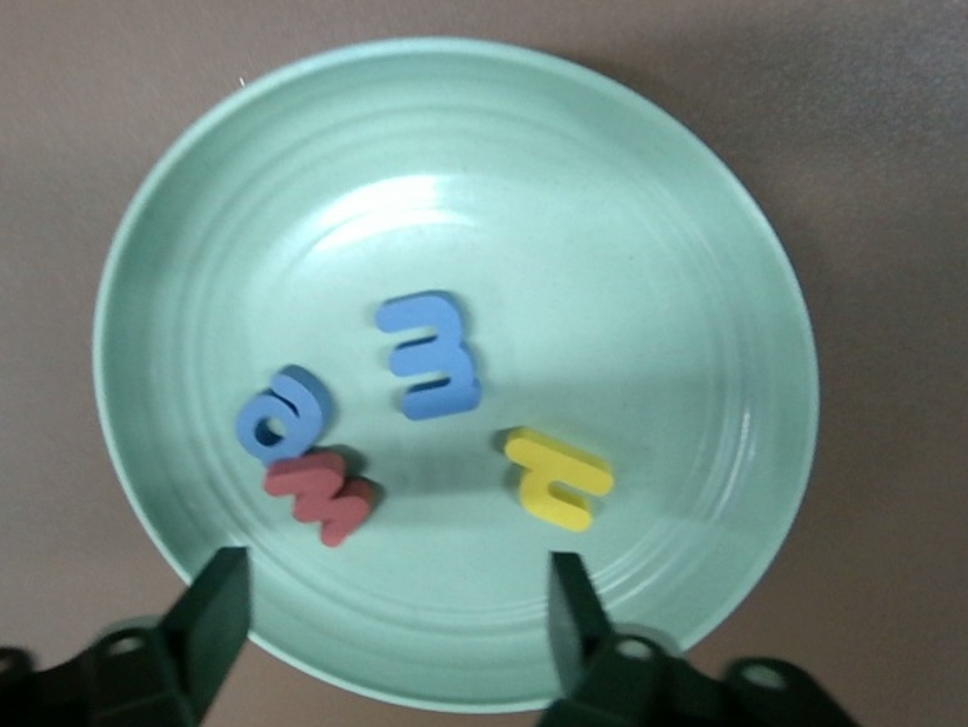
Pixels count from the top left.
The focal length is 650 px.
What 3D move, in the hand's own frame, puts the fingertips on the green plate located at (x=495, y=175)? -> Right 1.0 in, up 4.3 in, forward 0.7 in.
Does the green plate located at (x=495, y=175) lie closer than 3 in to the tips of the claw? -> No.
